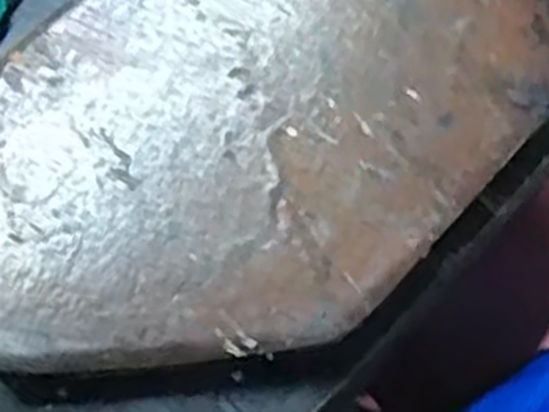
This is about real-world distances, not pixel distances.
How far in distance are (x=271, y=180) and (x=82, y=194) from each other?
0.238ft

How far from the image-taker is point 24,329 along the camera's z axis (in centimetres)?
35.2

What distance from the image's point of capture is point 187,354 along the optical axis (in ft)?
1.15

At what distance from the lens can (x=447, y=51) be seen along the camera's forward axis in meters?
0.39

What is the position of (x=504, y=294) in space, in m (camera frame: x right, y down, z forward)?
(0.107, 0.042, 0.449)

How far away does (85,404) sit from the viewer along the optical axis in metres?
0.36

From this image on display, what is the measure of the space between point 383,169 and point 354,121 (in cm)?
2.2

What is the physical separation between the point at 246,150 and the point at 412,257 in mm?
76

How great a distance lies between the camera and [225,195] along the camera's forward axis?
0.37 metres

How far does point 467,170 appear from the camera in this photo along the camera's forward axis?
0.37 meters

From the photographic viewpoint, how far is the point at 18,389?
364mm

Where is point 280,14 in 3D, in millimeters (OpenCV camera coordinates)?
(3, -78, 398)

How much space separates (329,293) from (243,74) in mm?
96

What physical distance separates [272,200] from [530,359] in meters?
0.16

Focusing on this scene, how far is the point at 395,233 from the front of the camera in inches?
14.30

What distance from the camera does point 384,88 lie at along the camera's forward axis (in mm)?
385

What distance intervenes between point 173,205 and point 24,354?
0.255 ft

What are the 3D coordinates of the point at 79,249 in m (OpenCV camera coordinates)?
(-0.073, 0.016, 0.365)
